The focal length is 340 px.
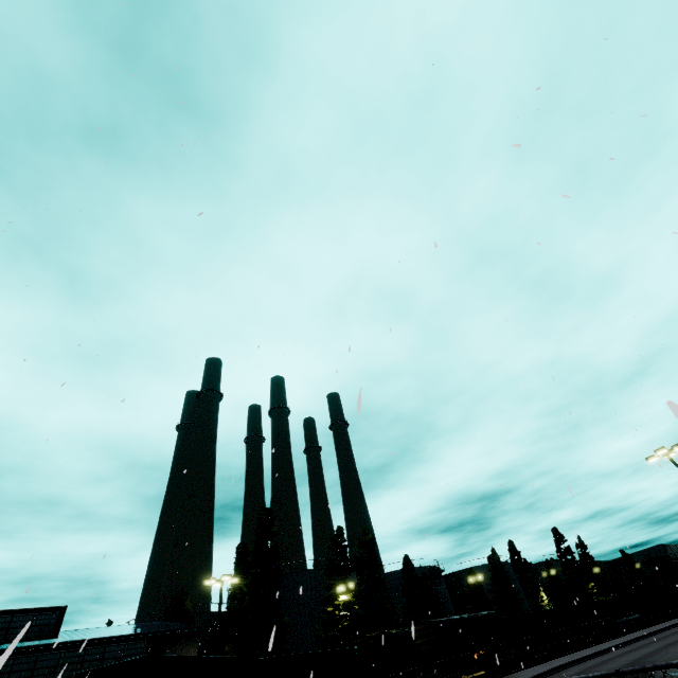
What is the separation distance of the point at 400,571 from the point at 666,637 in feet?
106

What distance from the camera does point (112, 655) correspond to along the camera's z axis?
2458cm

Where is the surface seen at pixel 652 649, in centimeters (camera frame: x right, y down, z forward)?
(2552, 2535, 2764)

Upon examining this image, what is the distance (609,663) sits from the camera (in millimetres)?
25938

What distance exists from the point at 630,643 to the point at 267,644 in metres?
39.2

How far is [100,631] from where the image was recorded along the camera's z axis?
28.7m

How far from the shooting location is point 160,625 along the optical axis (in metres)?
31.1

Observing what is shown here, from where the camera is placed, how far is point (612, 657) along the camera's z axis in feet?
95.7

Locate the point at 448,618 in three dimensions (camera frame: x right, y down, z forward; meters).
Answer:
(11.02, 28.05, 34.06)

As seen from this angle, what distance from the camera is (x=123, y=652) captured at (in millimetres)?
24969

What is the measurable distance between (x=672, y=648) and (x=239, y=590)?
35.7 metres

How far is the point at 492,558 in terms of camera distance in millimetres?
61344

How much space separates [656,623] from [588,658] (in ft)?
144

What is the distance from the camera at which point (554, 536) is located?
78750mm

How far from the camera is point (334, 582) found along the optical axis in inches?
1503

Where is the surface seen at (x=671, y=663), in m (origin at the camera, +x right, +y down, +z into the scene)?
(2.75, 2.69, 2.81)

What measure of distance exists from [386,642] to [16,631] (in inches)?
1185
